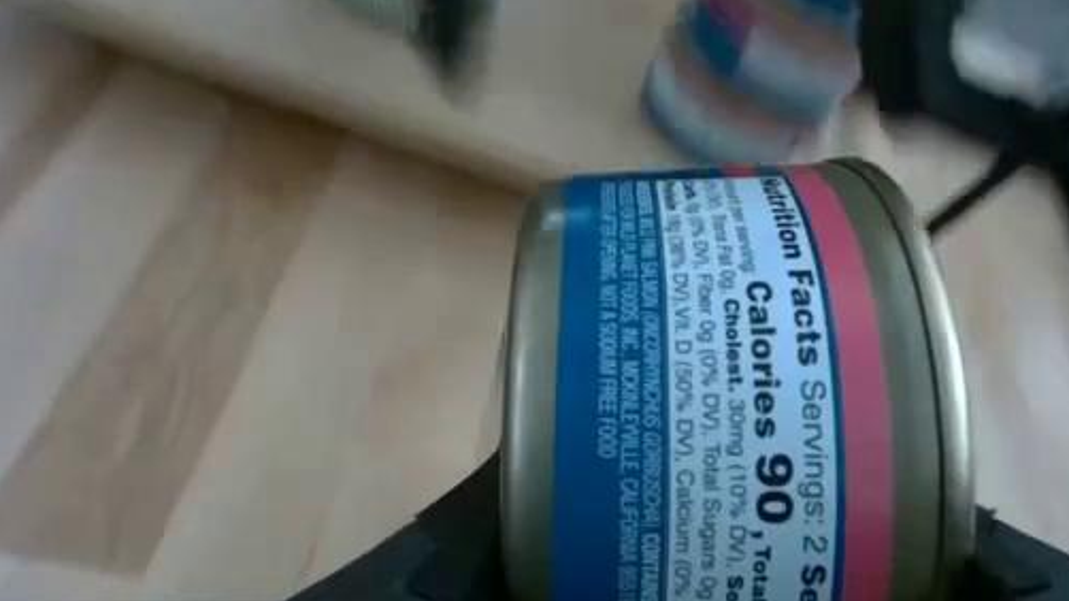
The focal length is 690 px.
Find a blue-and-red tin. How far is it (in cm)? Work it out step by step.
Position in the image: (735, 448)
Opposite edges: (501, 442), (965, 442)
Apparent span = 965 - 501 = 464 px
Actual span ≈ 4.7 cm
Distance = focal length × actual span / apparent span = 690 × 4.7 / 464 = 7.0 cm
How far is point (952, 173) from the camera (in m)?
0.507
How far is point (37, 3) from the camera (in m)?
0.243
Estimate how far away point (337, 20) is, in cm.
28.6
